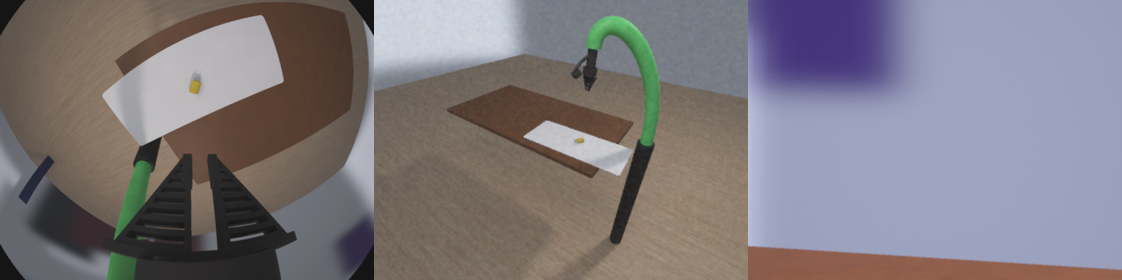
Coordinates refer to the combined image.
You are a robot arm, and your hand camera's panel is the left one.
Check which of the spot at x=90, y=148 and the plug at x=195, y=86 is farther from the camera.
the spot at x=90, y=148
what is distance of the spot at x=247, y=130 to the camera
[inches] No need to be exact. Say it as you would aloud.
seventeen inches
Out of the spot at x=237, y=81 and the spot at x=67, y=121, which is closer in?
the spot at x=237, y=81
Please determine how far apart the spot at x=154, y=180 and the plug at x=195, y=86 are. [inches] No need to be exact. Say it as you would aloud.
seventy-four inches
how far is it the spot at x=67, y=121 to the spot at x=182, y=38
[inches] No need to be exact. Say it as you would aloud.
seventy-seven inches
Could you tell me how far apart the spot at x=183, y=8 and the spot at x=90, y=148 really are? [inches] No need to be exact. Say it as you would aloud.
eighty-two inches
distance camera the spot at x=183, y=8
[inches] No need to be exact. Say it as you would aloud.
thirty inches
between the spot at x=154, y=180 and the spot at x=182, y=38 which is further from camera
the spot at x=154, y=180
